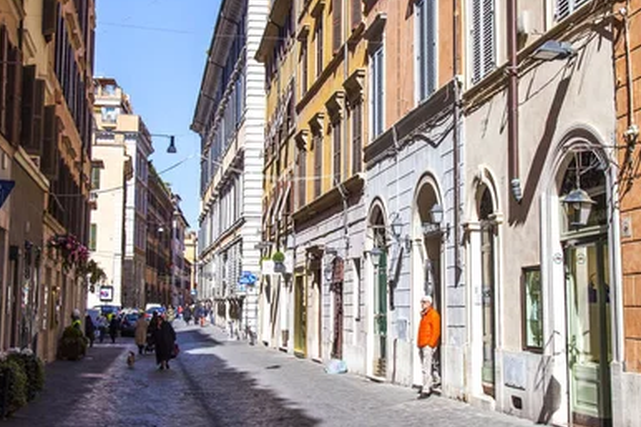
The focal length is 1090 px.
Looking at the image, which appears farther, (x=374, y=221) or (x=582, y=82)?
(x=374, y=221)

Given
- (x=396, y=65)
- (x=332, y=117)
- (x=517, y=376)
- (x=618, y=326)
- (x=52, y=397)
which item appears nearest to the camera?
(x=618, y=326)

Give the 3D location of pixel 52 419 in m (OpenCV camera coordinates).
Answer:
(-3.56, 2.73, 14.63)

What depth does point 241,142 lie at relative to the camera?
172 feet

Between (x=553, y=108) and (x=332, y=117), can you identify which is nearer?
(x=553, y=108)

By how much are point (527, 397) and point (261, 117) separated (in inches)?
1421

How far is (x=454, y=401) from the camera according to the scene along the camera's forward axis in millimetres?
17511

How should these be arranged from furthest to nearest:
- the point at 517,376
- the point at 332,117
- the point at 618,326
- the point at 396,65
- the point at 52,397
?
the point at 332,117, the point at 396,65, the point at 52,397, the point at 517,376, the point at 618,326

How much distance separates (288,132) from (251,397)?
21.1m

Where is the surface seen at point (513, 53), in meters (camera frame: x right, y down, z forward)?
(2.65, -2.18, 14.88)

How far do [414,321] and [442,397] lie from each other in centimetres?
246

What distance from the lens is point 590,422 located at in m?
12.9

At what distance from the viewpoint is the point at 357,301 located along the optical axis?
83.9 feet

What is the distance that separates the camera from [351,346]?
1025 inches

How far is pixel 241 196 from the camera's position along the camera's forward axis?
172 feet

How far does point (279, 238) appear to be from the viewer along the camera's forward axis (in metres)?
40.8

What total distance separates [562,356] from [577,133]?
2.85 m

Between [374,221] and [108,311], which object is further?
[108,311]

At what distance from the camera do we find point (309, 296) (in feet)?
109

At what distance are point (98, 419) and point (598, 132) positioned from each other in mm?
7626

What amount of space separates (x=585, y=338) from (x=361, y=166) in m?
13.1

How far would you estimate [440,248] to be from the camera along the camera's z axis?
63.8 ft

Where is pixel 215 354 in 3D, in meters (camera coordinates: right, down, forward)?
(-3.36, 4.50, 35.11)
